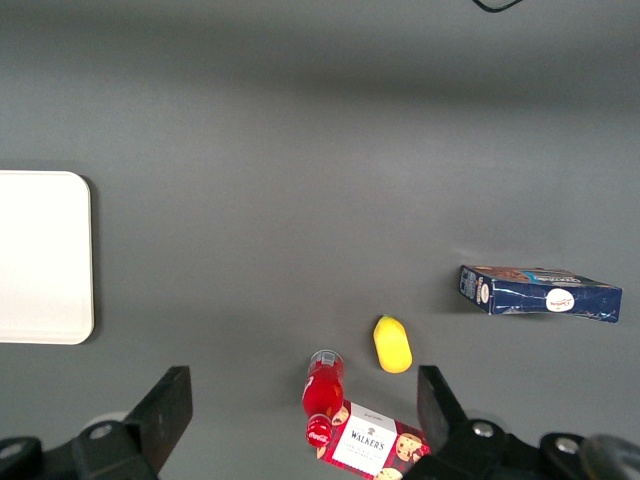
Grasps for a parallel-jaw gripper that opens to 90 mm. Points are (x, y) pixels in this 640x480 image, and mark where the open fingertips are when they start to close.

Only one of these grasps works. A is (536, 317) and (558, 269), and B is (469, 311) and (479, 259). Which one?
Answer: A

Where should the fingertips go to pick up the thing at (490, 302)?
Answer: [[536, 318], [546, 268]]

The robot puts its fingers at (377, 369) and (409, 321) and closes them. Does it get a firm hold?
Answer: Yes

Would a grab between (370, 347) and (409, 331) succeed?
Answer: Yes

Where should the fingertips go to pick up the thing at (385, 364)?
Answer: [[368, 347], [412, 336]]

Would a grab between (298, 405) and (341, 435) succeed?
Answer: Yes

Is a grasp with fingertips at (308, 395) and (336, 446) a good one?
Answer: Yes

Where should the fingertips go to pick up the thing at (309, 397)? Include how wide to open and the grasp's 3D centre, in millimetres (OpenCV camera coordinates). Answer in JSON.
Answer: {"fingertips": [[298, 411], [341, 414]], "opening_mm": 50, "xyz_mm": [-5, 202, 449]}

